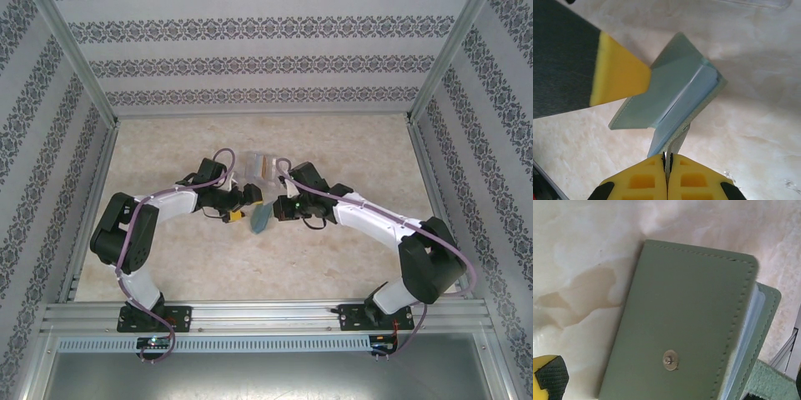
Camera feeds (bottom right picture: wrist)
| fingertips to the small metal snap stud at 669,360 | 0.8 in |
